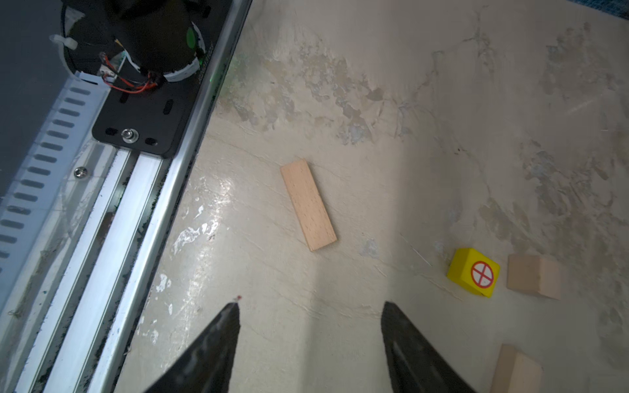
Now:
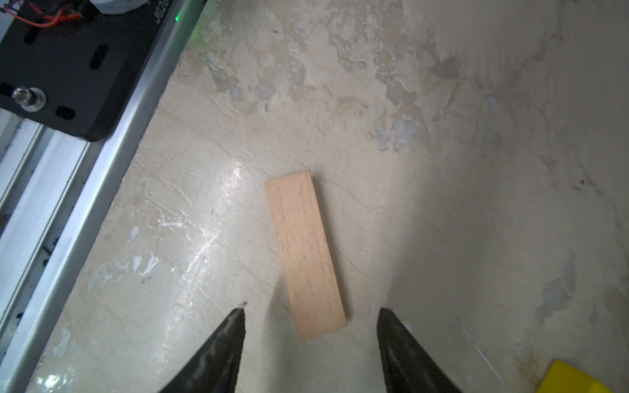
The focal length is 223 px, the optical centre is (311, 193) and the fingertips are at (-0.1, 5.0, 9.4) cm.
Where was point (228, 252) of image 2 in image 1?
[261, 213]
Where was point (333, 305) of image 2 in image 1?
[328, 230]
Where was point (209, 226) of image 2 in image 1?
[247, 200]
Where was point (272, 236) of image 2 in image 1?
[286, 201]
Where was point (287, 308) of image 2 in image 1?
[300, 241]
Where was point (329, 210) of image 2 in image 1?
[318, 181]
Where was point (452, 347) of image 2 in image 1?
[400, 250]
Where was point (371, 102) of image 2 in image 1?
[335, 117]
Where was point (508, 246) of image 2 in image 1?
[423, 190]
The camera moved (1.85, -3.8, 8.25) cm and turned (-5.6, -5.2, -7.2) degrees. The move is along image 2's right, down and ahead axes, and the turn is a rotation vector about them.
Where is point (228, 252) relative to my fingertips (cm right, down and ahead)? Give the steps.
Same point in image 1: (261, 213)
Lens distortion: small
Without the rotation = (261, 213) rotated by (5.6, 5.2, 7.2) degrees = (281, 186)
Parallax in y = 186 − 252 = -66 px
Pixels from centre = 186 − 193 = -7 px
Depth = (focal length × move down − pixels from centre × move ahead) ÷ parallax = (223 × (-3.8) − (-7) × 8.25) ÷ (-66) = (-847.4 − (-57.75)) ÷ (-66) = -789.65 ÷ (-66) = 12.0 cm
Right of the camera ≈ -4.5 cm
Down from the camera ≈ 3.0 cm
Offset = (right, down, depth) − fingertips = (-4.5, 3.0, 12.0) − (-0.1, 5.0, 9.4) = (-4.4, -2.0, 2.6) cm
Would the fingertips close on that exact spot? no
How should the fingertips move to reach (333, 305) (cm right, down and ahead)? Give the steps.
Same point in image 1: (328, 230)
Lens distortion: small
Without the rotation = (328, 230) rotated by (5.6, 5.2, 7.2) degrees = (345, 211)
Parallax in y = 211 − 305 = -94 px
Pixels from centre = 211 − 193 = 18 px
Depth = (focal length × move down − pixels from centre × move ahead) ÷ parallax = (223 × (-3.8) − 18 × 8.25) ÷ (-94) = (-847.4 − 148.5) ÷ (-94) = -995.9 ÷ (-94) = 10.6 cm
Right of the camera ≈ 1.1 cm
Down from the camera ≈ 5.0 cm
Offset = (right, down, depth) − fingertips = (1.1, 5.0, 10.6) − (-0.1, 5.0, 9.4) = (1.2, 0.0, 1.2) cm
Would the fingertips close on that exact spot? maybe
